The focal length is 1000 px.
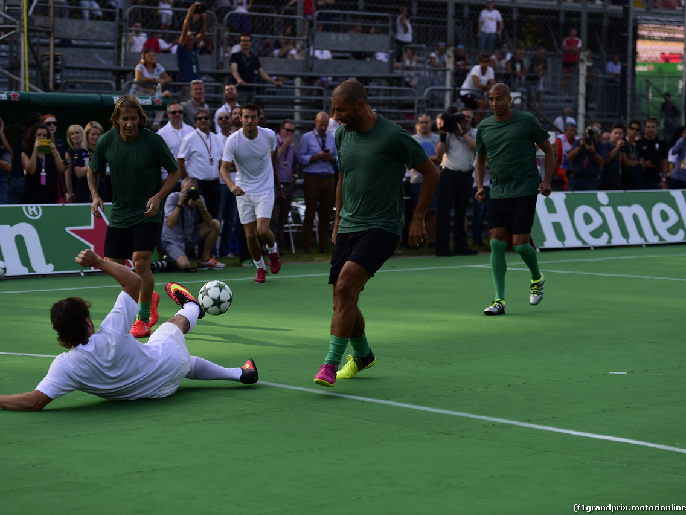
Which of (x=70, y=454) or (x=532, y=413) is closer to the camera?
(x=70, y=454)

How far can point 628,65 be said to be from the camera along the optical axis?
1059 inches

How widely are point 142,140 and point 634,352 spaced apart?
16.1 feet

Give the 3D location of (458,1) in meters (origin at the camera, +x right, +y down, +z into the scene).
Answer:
(3.31, -7.36, 28.85)

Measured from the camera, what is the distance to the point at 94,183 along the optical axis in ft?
31.6

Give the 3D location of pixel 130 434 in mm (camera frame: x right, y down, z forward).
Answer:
(-1263, 1048, 5927)

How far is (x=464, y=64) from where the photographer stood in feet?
87.2

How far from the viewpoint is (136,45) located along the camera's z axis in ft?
72.9

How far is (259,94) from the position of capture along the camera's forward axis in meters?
22.4

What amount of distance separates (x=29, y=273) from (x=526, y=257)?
7683 mm

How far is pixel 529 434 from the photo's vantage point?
5951mm

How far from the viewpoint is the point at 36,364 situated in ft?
27.1

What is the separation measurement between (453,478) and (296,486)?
0.80 meters

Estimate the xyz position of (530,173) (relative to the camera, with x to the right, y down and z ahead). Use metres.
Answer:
(2.12, -0.95, 11.33)

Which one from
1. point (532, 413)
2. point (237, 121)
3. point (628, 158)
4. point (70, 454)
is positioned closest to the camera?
point (70, 454)

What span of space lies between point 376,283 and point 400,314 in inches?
118

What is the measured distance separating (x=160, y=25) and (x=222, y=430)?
18778 mm

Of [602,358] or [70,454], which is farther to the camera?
[602,358]

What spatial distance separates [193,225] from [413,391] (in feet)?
29.6

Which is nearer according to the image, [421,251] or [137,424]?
[137,424]

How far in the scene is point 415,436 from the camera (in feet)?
19.4

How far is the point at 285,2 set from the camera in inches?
1009

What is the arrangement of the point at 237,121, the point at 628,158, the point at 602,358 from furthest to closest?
the point at 628,158, the point at 237,121, the point at 602,358
